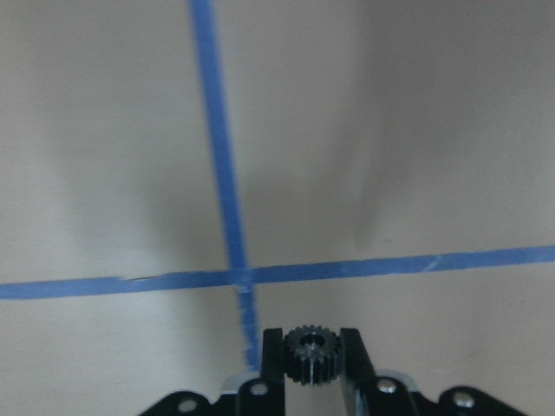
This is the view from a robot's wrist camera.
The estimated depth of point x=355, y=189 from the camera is eight inches.
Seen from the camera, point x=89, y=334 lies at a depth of nine inches.
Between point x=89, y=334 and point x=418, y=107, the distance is eight inches.
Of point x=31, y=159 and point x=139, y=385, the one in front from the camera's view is point x=31, y=159.
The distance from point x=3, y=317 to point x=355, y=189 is eight inches.
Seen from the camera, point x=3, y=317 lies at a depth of nine inches.
